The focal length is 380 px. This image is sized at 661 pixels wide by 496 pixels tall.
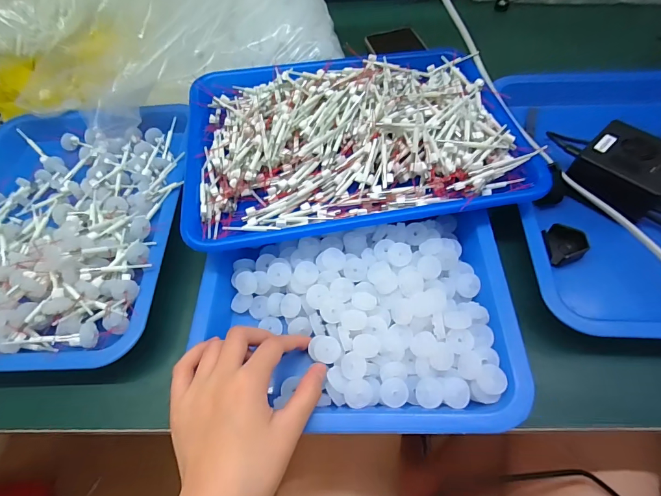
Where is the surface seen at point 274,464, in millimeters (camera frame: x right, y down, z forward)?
(-34, 132, 229)

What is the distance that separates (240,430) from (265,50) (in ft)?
1.35

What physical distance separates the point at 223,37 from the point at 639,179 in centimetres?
47.7

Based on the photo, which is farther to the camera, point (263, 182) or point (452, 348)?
point (263, 182)

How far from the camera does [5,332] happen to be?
0.31 m

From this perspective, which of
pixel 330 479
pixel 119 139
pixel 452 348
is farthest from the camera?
pixel 119 139

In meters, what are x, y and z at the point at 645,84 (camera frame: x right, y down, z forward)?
(0.393, -0.204, 0.468)

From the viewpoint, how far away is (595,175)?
36.6 cm

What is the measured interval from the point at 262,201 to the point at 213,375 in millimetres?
165

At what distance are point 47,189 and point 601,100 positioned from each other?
0.71 metres

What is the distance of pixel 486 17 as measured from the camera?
613mm

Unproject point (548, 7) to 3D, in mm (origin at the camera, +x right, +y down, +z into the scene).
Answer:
(346, -381, 595)

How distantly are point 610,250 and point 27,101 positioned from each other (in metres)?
0.68

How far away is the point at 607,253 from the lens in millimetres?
352

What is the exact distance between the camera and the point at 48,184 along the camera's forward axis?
440mm

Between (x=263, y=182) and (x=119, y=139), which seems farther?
(x=119, y=139)

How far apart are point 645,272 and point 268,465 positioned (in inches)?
13.57

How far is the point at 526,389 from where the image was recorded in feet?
0.87

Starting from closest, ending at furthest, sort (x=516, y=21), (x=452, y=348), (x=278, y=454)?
(x=278, y=454)
(x=452, y=348)
(x=516, y=21)

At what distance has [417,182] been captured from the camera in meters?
0.35

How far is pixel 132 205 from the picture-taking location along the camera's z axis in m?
0.40

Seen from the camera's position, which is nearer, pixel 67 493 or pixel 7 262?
pixel 7 262

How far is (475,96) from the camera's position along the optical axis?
0.40 m
